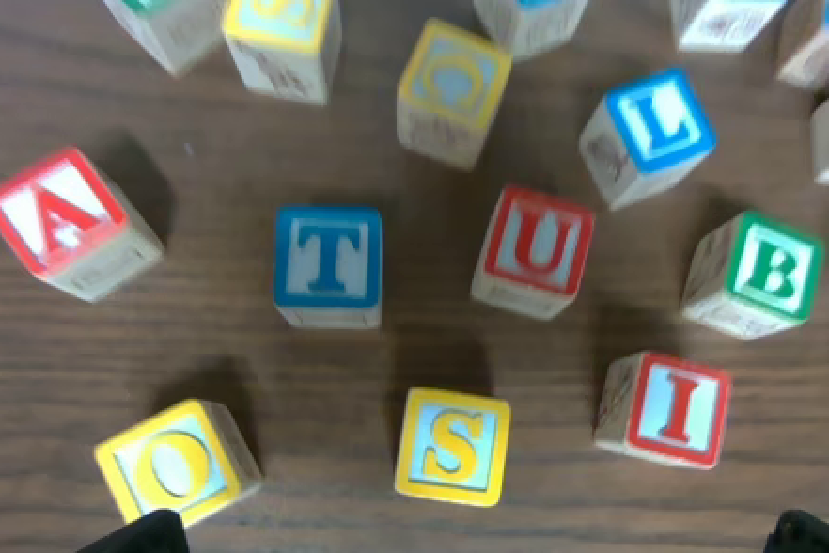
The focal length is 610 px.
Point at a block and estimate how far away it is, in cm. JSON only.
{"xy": [457, 424], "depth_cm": 17.5}
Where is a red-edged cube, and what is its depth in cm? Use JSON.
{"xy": [666, 395], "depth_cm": 18.5}
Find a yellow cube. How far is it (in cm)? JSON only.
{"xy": [177, 463], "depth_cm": 16.3}
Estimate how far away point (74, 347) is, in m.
0.193
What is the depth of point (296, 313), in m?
0.181
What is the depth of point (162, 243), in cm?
20.2
